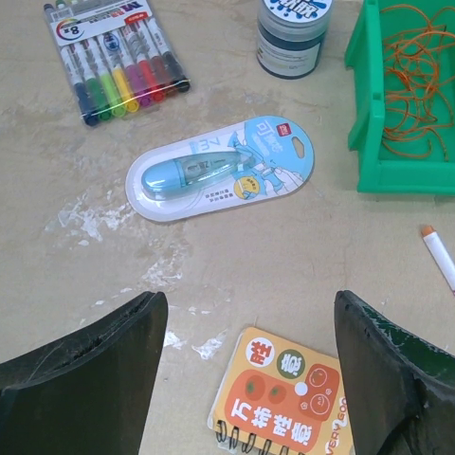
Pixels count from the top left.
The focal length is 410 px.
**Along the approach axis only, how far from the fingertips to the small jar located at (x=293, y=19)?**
269 millimeters from the fingertips.

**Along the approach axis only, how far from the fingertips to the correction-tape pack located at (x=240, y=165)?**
205 millimeters from the fingertips.

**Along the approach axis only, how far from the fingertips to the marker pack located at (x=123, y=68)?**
283 millimeters from the fingertips.

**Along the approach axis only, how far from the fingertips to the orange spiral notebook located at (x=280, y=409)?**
24 millimeters from the fingertips.

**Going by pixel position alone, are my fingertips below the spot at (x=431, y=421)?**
No.

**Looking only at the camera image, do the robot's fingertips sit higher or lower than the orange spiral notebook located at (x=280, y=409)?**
In the camera image, the robot's fingertips appear higher than the orange spiral notebook located at (x=280, y=409).

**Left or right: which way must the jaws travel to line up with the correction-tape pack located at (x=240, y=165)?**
Left, that's it.

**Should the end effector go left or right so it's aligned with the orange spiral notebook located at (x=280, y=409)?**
Right, I think.

